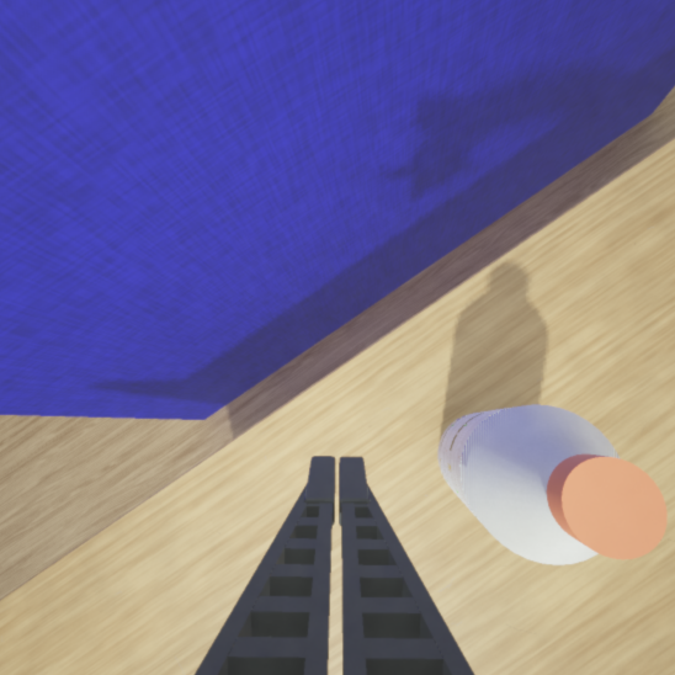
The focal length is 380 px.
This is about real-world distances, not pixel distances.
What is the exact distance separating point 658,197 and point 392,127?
37.4 centimetres

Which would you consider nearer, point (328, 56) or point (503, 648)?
point (503, 648)

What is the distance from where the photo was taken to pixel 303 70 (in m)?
0.415

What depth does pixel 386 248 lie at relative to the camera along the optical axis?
94.4 cm

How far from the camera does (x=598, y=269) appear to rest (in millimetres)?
319

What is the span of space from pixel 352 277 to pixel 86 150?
2.234ft

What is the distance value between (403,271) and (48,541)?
144.6 cm

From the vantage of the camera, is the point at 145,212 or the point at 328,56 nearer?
the point at 328,56

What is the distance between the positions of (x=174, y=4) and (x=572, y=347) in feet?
1.379

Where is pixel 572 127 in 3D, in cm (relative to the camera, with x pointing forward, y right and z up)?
(97.9, 60.4, 54.1)

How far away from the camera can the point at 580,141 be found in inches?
43.33

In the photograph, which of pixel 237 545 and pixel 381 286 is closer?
pixel 237 545

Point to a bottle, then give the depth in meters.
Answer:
(575, 489), 0.122 meters

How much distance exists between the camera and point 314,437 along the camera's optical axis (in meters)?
0.323

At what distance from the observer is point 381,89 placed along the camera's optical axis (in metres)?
0.501

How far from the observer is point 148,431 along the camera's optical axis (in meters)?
1.293

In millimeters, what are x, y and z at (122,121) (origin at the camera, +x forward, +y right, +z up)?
(354, -199, 200)

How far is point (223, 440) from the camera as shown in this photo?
1.248 metres
